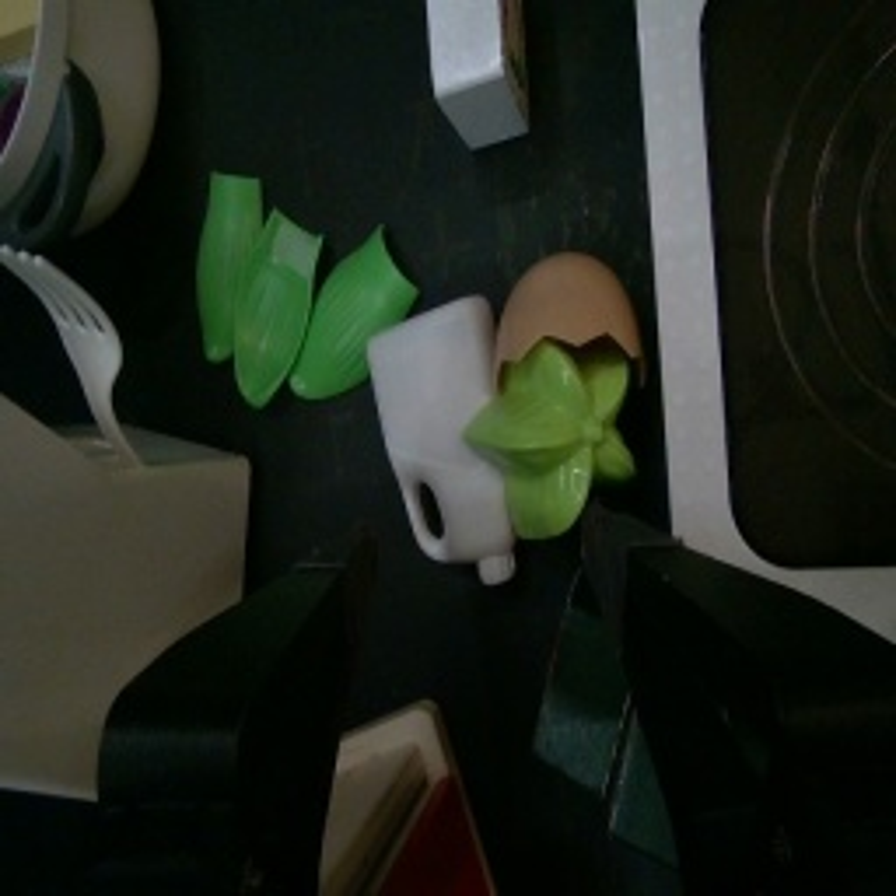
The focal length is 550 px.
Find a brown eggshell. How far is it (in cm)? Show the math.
Location: (575, 299)
Endpoints: (506, 314), (636, 317)
Apparent size = sqrt((636 - 506)**2 + (317 - 314)**2) = 130 px
True size ~ 3.6 cm
Depth = focal length * true size / apparent size = 550 * 3.6 / 130 = 15.2 cm
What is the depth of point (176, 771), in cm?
7.0
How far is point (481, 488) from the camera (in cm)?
16.9
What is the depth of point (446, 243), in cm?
19.0
